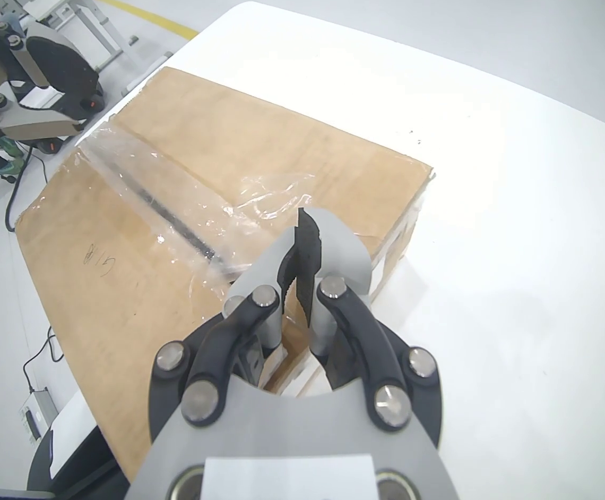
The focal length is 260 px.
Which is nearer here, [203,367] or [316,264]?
[203,367]

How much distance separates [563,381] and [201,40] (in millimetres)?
878

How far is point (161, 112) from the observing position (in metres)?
0.230

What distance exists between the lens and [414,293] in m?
0.276

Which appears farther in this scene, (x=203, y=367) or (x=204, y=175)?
(x=204, y=175)

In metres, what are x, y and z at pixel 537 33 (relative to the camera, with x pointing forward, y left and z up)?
(1.019, -1.166, 1.052)

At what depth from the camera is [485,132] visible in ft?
1.001

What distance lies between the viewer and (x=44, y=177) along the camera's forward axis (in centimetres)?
157.9

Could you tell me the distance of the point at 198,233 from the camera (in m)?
0.171

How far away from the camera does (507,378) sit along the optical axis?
232 mm

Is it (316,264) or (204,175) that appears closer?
(316,264)

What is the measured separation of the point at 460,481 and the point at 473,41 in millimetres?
1685

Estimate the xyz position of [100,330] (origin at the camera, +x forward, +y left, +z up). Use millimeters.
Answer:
(169, 136, -54)

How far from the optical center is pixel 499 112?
0.307m

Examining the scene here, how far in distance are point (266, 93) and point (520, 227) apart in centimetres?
44.1

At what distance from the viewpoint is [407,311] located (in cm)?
27.4

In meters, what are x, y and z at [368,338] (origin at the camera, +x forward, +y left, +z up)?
(0.075, -0.019, -0.025)

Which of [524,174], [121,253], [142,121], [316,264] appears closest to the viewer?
[316,264]

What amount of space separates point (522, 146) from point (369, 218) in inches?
11.68

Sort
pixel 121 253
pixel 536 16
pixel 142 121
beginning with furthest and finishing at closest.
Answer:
pixel 536 16 → pixel 142 121 → pixel 121 253

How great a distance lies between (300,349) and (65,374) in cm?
150.2

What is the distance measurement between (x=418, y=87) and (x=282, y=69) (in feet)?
0.842

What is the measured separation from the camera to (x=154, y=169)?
203mm
